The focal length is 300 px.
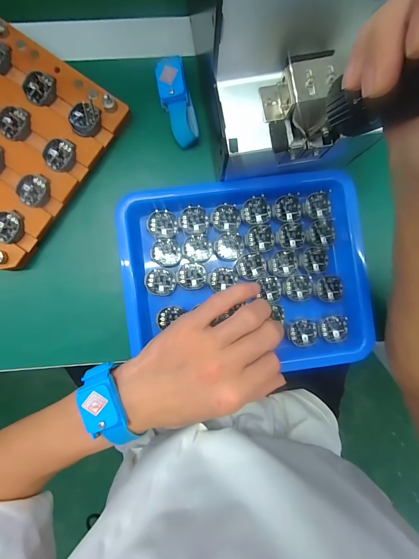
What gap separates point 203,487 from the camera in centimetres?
28.8

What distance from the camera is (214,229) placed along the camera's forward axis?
10.88 inches

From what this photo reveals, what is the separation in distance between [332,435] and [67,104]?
1.740ft

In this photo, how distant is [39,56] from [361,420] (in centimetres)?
125.4

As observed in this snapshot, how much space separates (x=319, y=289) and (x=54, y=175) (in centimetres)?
26.5

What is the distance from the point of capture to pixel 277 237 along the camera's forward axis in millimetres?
277

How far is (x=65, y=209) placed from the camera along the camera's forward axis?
0.911ft

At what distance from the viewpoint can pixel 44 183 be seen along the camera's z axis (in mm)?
269

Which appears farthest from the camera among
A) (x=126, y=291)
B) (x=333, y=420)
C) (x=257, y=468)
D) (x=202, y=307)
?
(x=333, y=420)

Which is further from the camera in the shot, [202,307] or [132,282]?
[132,282]

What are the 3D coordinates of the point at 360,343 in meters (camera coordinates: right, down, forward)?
(0.135, 0.058, 0.266)

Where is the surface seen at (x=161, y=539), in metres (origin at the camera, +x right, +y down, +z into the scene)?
(-0.038, 0.207, 0.236)

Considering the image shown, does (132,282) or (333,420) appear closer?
(132,282)

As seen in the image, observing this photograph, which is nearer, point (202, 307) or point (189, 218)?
point (202, 307)

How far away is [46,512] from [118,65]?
406 mm

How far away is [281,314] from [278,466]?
14.4 cm

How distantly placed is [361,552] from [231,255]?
22.9 centimetres

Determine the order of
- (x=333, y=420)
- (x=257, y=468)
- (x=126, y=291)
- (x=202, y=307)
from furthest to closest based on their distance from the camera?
(x=333, y=420), (x=257, y=468), (x=126, y=291), (x=202, y=307)

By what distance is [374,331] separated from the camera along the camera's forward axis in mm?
265

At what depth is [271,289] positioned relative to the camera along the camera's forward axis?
27.7 cm

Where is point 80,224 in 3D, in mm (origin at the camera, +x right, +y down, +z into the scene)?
(-126, -54, 290)

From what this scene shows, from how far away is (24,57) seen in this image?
27.4 cm

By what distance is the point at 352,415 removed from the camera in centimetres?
106.4
